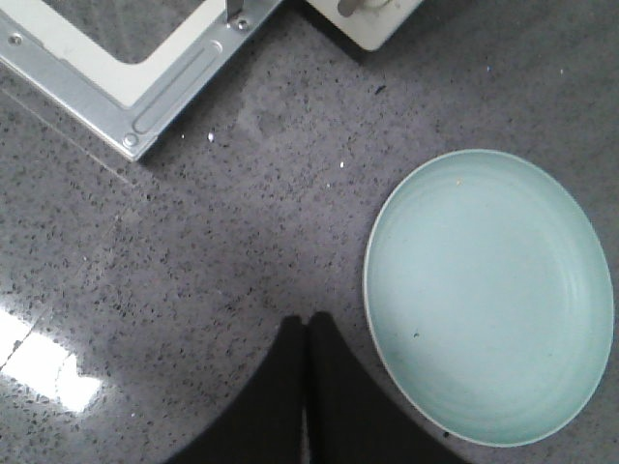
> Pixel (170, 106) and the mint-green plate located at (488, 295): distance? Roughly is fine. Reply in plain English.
Roughly 10 inches.
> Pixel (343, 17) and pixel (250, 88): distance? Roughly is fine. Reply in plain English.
Roughly 3 inches.
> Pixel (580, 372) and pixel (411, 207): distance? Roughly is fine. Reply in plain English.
Roughly 7 inches.
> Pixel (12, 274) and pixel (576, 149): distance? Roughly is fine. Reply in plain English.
Roughly 17 inches.
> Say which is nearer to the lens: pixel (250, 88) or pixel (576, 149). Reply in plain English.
The nearer one is pixel (250, 88).
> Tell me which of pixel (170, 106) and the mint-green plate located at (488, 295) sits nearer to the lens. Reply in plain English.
Pixel (170, 106) is closest.
